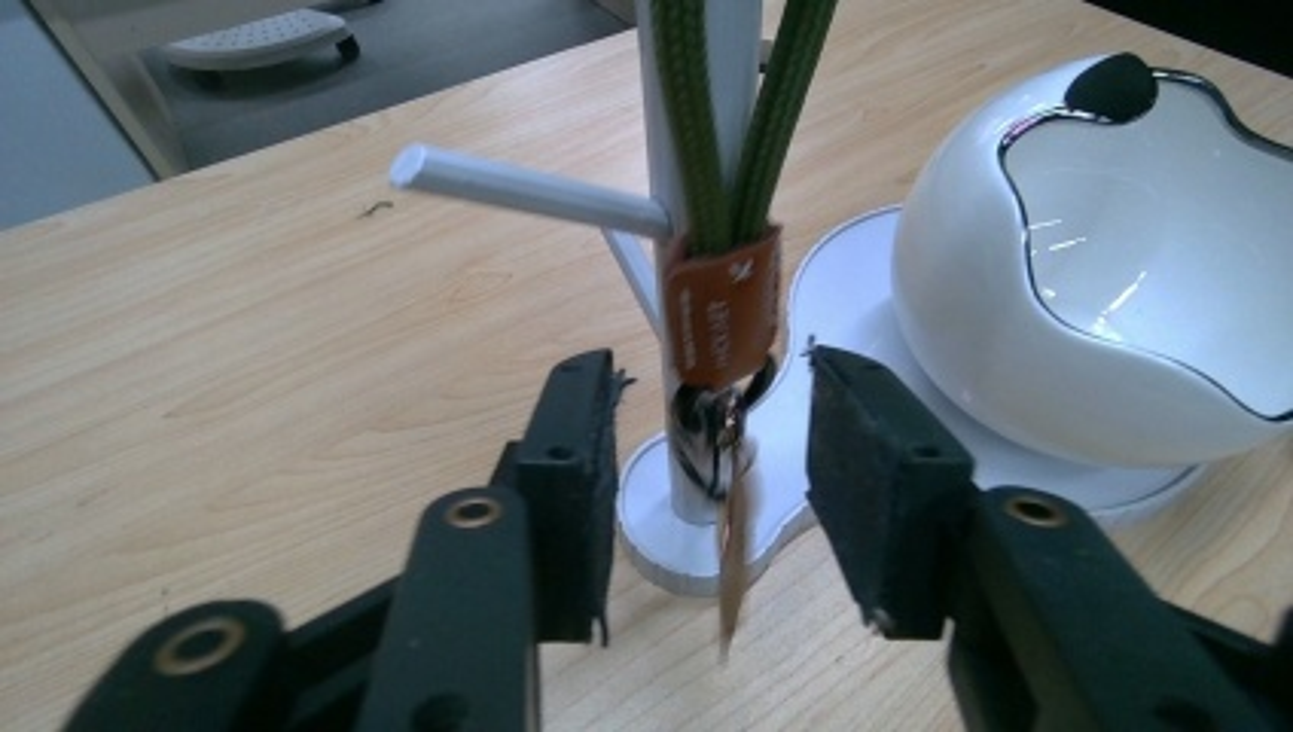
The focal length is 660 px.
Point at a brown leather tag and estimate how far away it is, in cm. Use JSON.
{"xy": [721, 288], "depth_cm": 12.1}
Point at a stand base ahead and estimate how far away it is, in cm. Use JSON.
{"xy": [843, 315], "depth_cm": 28.7}
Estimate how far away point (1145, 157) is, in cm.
23.6
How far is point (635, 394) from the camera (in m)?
0.271
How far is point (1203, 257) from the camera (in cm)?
23.3
